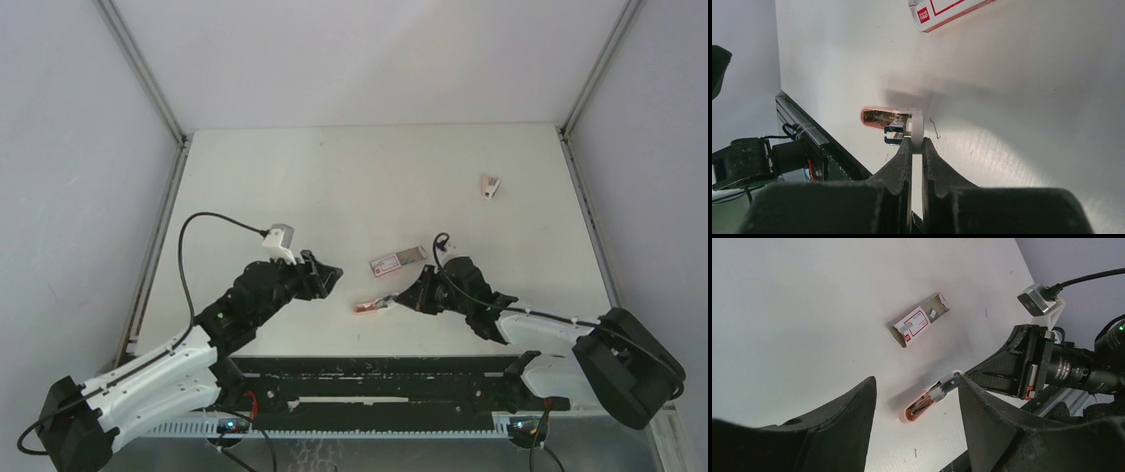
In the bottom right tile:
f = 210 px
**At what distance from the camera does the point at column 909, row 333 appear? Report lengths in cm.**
32.1 centimeters

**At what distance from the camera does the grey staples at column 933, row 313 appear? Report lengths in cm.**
37.7 centimeters

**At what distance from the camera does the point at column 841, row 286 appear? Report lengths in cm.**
29.8 centimeters

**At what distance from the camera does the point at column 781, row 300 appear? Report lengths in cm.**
25.1 centimeters

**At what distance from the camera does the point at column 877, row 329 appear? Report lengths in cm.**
31.1 centimeters

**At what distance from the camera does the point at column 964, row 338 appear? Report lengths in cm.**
40.9 centimeters

